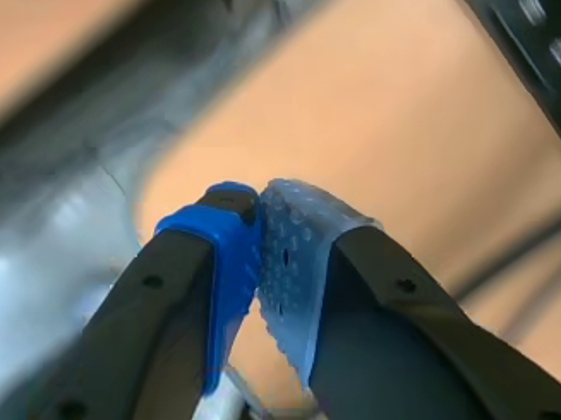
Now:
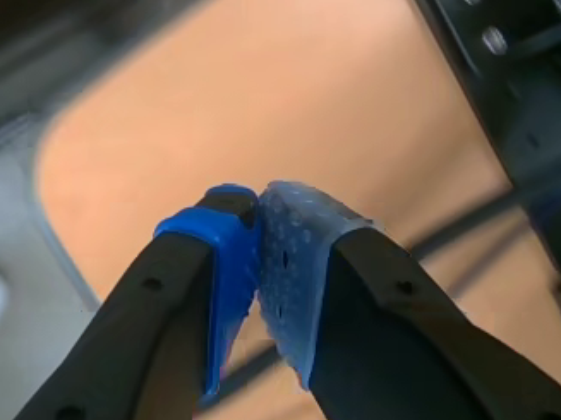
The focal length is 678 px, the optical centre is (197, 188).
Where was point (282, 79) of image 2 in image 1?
[356, 111]
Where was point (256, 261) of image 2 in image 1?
on the gripper
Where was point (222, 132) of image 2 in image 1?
[304, 167]
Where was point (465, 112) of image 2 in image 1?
[541, 122]
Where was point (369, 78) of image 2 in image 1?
[441, 100]
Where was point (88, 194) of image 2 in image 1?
hidden
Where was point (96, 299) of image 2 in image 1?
hidden
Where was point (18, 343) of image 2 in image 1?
hidden
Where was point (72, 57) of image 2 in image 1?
[155, 85]
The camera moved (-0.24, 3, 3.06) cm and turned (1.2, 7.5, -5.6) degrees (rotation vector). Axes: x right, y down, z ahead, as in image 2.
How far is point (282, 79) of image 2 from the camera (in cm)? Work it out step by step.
Match in image 1: (356, 111)
Lens distortion: small
With the camera's turn undone = (356, 111) rotated by (-1.2, -7.5, 5.6) degrees = (270, 138)
Shift in y = 138 - 79 = 59 px
Pixels from centre = 138 - 188 = -50 px
Depth = (focal length · move down - pixels from centre · move ahead) / shift = (678 · 3 - (-50) · 3.06) / 59 = (2034 - (-153)) / 59 = 2187 / 59 = 37.1 cm
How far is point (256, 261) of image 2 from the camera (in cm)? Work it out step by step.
Match in image 1: it moves with the camera, so can't triangulate
Depth ≈ 13.0 cm
